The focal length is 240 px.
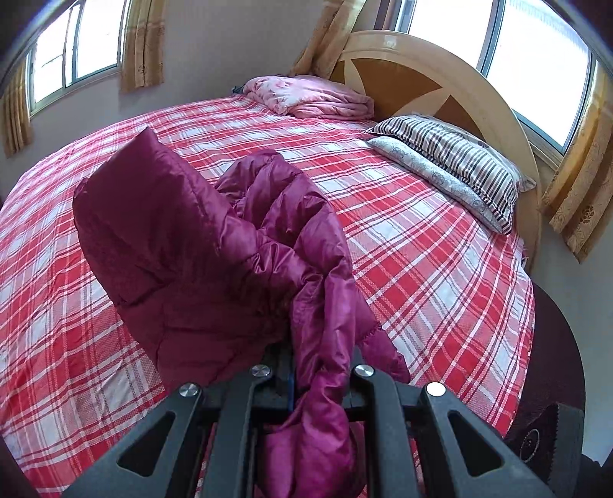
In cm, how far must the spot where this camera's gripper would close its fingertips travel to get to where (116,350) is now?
25.5

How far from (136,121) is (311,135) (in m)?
0.86

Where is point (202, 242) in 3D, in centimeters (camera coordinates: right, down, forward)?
(-5.5, -1.1, 11.6)

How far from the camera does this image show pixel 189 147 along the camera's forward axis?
55.0 centimetres

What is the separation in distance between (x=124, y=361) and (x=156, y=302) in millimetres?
164

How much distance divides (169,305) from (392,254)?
351 millimetres

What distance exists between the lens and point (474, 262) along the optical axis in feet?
1.41

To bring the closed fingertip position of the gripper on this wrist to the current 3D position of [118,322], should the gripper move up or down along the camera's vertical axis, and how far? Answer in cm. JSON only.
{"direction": "down", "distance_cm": 4.0}

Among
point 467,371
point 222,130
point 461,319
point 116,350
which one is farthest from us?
point 222,130

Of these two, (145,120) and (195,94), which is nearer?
(145,120)

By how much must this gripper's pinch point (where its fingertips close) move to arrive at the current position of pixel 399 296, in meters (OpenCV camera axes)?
(0.137, 0.014, 0.207)

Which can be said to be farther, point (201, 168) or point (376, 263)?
point (201, 168)

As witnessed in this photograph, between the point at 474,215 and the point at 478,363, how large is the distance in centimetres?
46.5

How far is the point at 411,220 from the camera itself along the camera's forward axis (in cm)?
46.9

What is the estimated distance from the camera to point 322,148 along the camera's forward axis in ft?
2.09

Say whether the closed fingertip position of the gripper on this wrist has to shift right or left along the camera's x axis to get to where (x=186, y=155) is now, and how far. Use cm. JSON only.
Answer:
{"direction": "left", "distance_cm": 32.1}

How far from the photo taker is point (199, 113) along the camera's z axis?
0.79 meters

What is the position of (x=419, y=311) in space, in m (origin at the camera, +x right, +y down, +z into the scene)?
(0.167, 0.071, 0.326)

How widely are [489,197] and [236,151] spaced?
2.330ft

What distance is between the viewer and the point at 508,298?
0.38m

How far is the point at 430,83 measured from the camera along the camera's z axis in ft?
2.19

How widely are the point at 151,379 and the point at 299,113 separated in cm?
97.9

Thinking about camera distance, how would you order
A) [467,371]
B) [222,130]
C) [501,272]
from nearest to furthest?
[467,371]
[501,272]
[222,130]

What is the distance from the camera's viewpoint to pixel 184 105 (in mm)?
896

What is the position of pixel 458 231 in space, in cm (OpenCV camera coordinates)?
(35.8, -7.7, 48.4)

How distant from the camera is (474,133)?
0.63 meters

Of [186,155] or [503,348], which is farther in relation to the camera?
[186,155]
